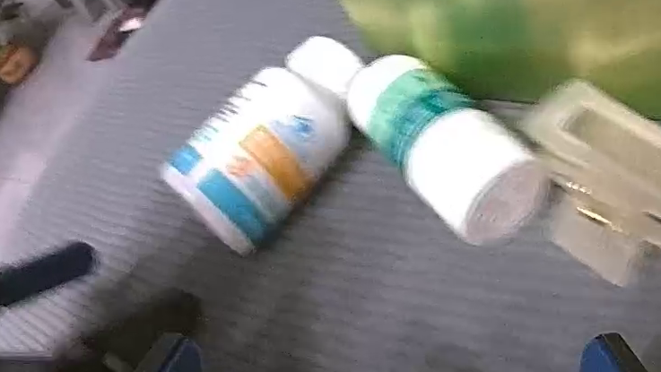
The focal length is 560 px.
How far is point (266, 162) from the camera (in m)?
0.217
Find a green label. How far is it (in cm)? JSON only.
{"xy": [419, 96], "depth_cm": 20.1}
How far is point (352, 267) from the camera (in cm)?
21.1
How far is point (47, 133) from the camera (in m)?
1.469
